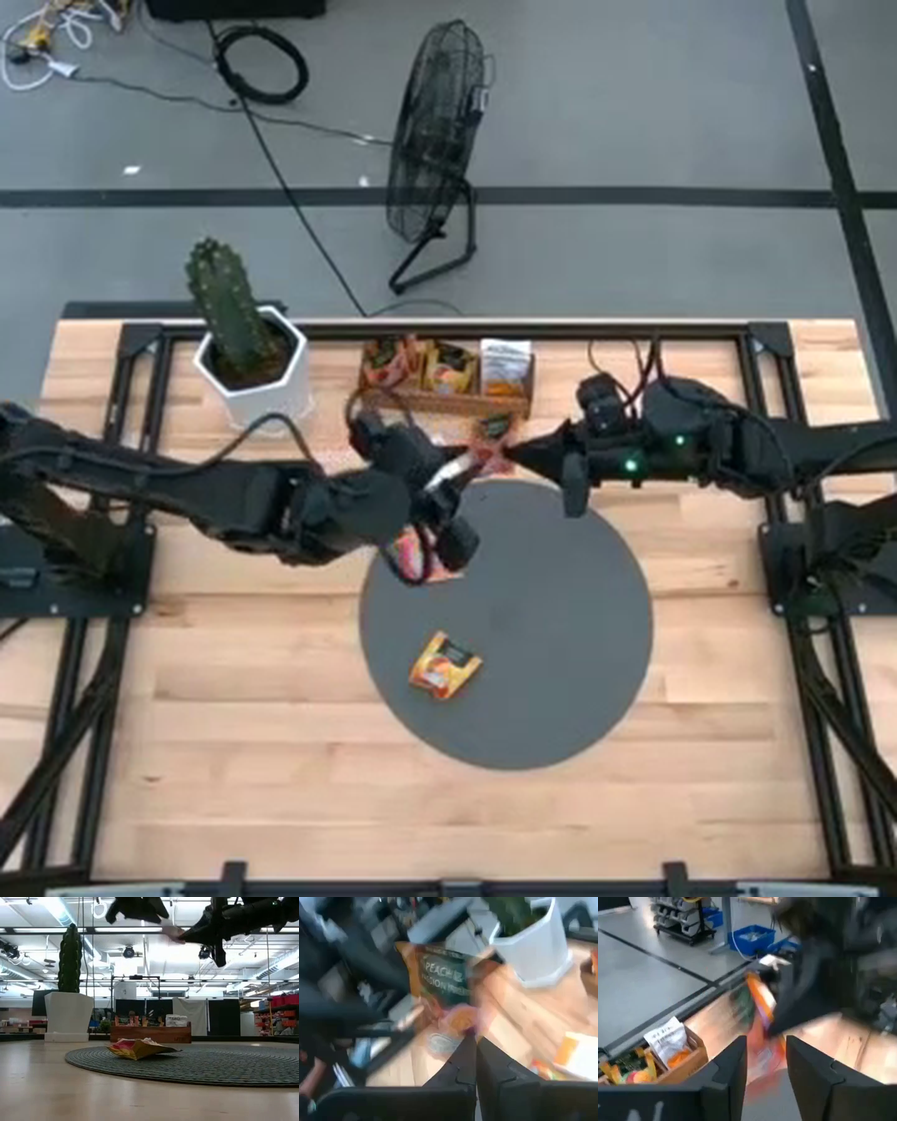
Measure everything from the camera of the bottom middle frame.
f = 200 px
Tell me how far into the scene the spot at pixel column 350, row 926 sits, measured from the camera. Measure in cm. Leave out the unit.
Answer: 16.5
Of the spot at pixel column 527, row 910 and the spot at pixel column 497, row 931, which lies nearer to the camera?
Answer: spot at pixel column 527, row 910
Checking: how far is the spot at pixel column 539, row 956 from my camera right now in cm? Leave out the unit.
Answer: 38.8
